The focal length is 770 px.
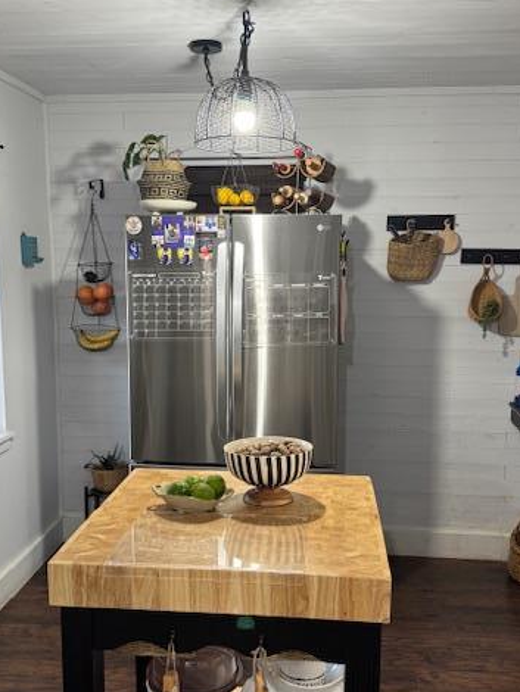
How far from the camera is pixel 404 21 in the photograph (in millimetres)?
2943

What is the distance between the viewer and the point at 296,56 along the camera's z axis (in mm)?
3446

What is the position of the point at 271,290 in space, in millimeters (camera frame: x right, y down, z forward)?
(54, -254, 3589)

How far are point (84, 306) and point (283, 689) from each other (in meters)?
2.62

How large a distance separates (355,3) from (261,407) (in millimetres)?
1769

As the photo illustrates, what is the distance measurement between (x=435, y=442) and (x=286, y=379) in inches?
44.8

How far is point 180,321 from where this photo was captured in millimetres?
3655

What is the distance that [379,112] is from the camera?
414cm

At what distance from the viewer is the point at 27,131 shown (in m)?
4.04

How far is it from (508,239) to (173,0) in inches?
89.0

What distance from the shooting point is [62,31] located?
305 centimetres

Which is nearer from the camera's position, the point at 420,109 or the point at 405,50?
the point at 405,50

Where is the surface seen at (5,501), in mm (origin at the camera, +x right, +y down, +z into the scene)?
(-1247, 760, 3731)

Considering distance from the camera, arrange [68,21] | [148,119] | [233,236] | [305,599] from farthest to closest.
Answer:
[148,119] → [233,236] → [68,21] → [305,599]

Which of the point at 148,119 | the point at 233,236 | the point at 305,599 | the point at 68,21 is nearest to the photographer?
the point at 305,599

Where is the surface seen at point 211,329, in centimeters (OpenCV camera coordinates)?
(-23, -8, 365)

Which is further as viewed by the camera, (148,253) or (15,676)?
(148,253)

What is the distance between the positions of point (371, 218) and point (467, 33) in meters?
1.24

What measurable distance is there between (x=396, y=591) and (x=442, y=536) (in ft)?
1.92

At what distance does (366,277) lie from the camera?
423cm

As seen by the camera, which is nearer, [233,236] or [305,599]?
[305,599]

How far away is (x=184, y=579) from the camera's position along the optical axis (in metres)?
1.65

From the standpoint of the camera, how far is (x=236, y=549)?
1.77 m
